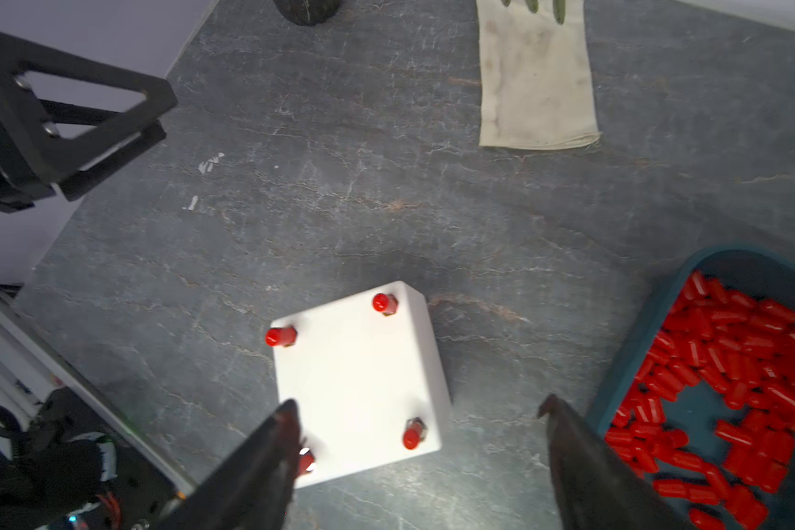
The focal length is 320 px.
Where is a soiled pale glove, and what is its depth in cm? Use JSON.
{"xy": [536, 67], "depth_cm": 37.1}
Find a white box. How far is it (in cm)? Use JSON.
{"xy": [360, 372], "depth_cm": 22.5}
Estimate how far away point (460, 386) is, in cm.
31.5
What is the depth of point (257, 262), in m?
0.38
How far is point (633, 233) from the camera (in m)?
0.33
